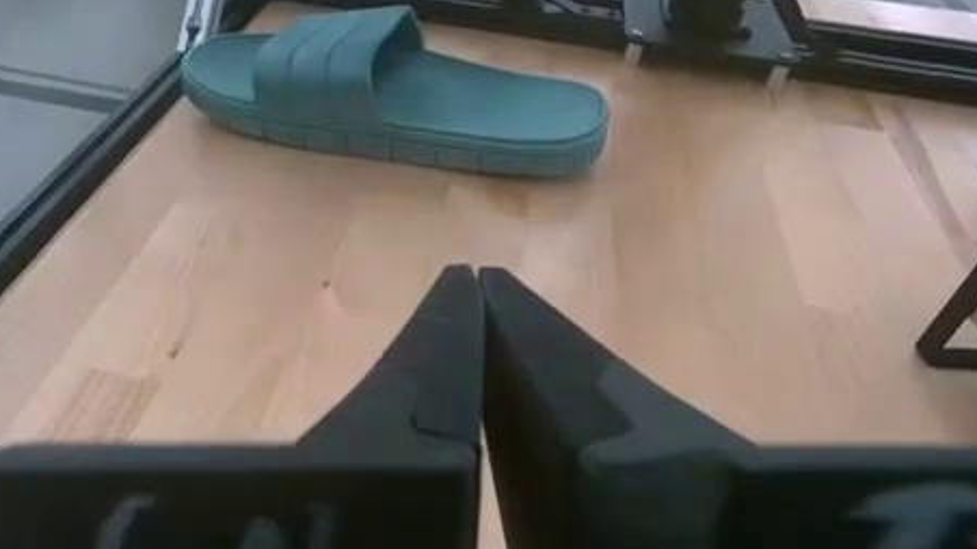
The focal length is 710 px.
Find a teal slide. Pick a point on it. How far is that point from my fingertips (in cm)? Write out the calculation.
Where the fingertips would meet: pixel (485, 311), depth ≈ 10.9 cm
Teal slide: pixel (394, 91), depth ≈ 42.8 cm
Ahead = object depth - fingertip depth = 42.8 - 10.9 = 31.9 cm
Right of the fingertips ≈ -2.4 cm
Down from the fingertips ≈ -7.8 cm
Total distance = √(ahead² + right² + down²) = √(31.9² + (-2.4)² + (-7.8)²) = 32.9 cm
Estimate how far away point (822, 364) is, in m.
0.322
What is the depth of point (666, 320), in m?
0.338
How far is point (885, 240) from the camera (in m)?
0.392
